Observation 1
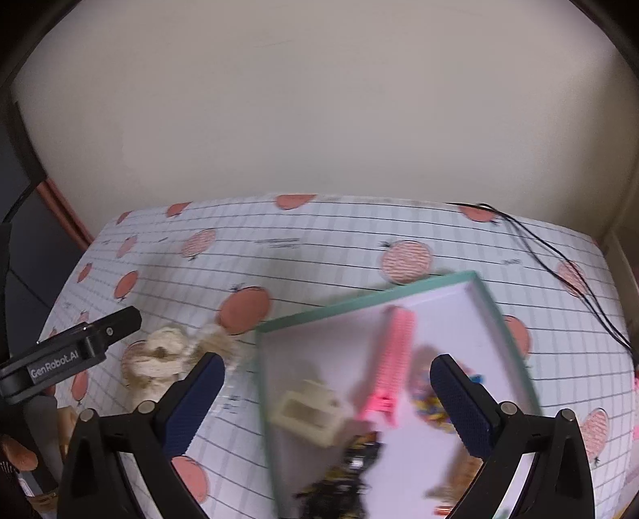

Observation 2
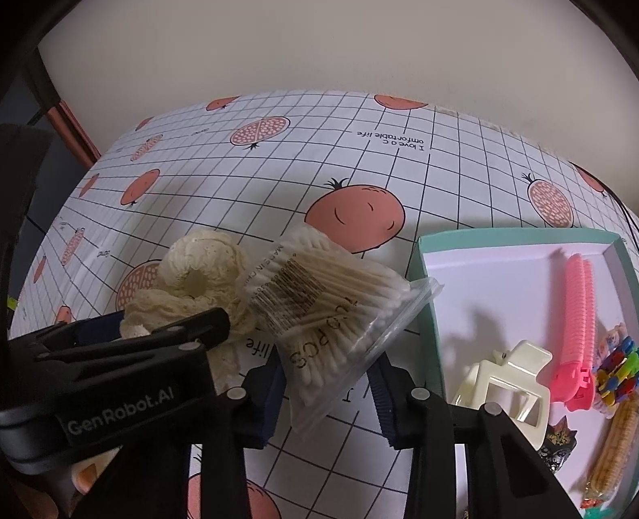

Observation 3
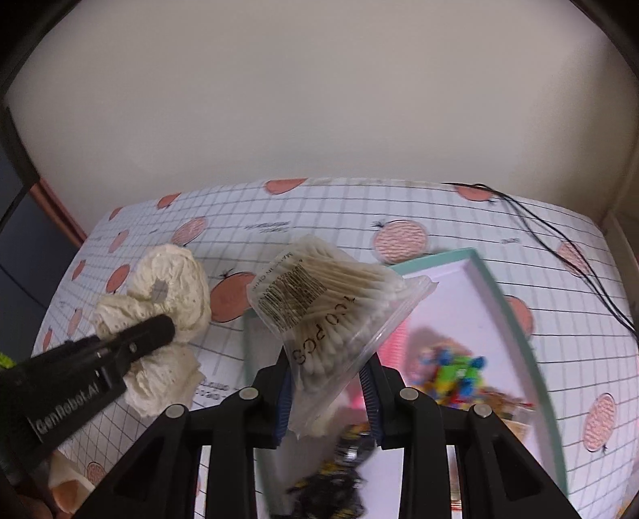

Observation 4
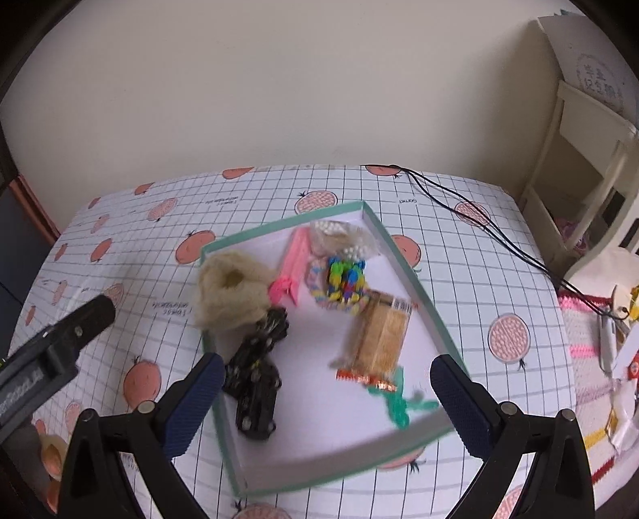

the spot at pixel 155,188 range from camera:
49.7cm.
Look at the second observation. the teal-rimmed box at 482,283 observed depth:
12.9cm.
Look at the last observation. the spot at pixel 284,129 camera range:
46.1cm.
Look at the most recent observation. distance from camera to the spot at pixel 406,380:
20.8cm.
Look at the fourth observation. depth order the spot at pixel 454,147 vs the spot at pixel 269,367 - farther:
The spot at pixel 454,147.
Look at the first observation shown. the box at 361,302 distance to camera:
22.8cm.
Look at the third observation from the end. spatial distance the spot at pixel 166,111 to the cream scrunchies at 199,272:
53.5cm.
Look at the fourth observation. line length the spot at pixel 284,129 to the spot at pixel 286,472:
54.9cm.
